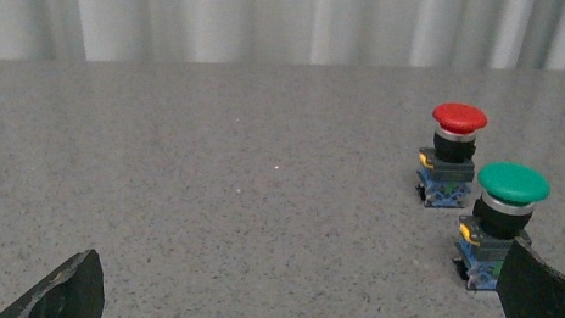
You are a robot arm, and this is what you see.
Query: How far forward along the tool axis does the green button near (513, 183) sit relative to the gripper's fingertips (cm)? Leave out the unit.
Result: 15.6
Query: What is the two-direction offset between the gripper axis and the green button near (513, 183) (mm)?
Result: 143 right / 81 down
